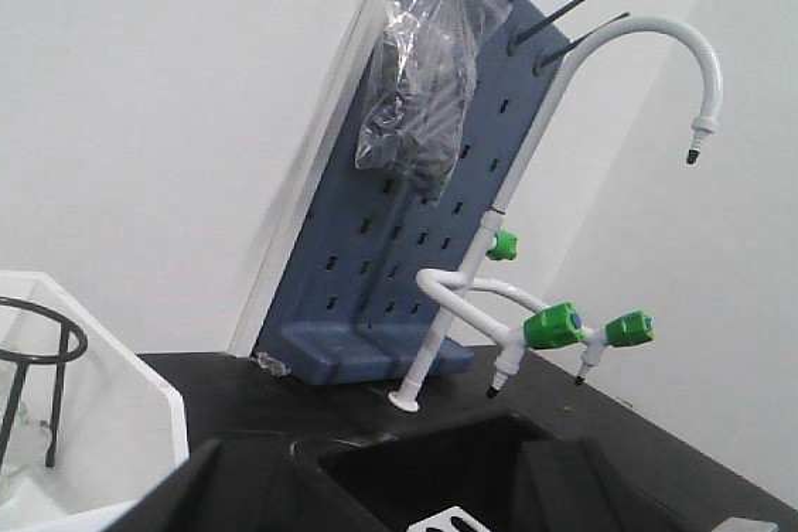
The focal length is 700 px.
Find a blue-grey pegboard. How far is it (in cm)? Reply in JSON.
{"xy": [350, 317], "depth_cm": 95.5}
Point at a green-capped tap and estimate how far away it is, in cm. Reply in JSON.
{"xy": [553, 328], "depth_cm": 67.1}
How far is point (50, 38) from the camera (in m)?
0.53
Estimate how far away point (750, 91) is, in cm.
130.2
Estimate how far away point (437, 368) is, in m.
1.04
